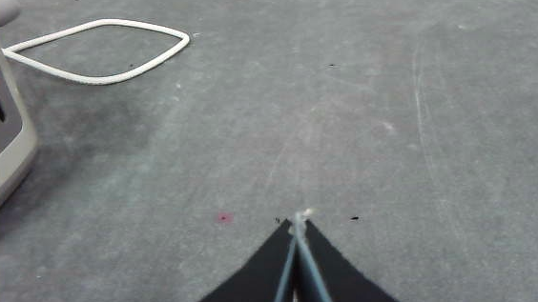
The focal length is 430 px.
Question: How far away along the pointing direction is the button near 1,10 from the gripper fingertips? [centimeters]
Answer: Moving straight along its axis, the tool tip reaches the level of the button near 1,10 after 13.0cm.

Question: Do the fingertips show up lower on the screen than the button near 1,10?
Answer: Yes.

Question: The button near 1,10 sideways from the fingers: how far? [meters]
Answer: With respect to the gripper tips, the lateral displacement of the button near 1,10 is 0.163m left.

